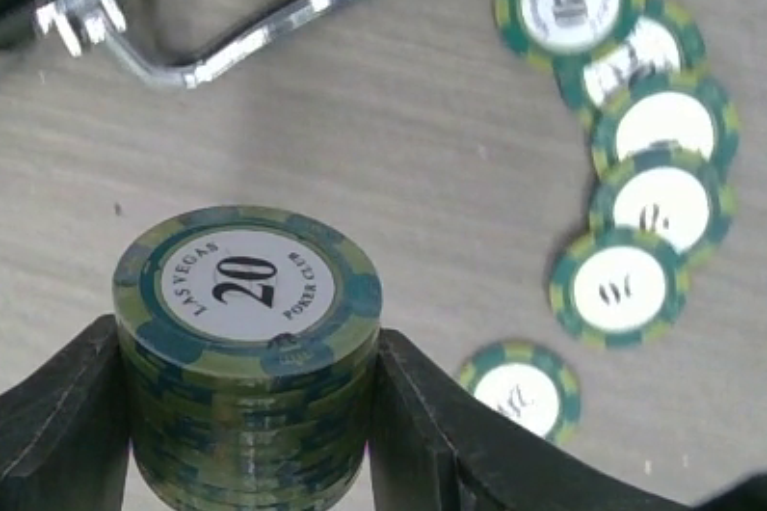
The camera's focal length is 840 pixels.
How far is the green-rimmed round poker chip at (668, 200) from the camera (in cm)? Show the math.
Physical size ≈ 3.9 cm
Edges: (604, 175), (728, 223)
Apparent size = √((728 − 604)² + (223 − 175)²) = 133 px
Depth = focal length × physical size ÷ apparent size = 840 × 3.9 ÷ 133 = 24.6 cm
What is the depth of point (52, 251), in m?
0.28
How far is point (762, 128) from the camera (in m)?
0.24
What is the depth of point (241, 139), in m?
0.26
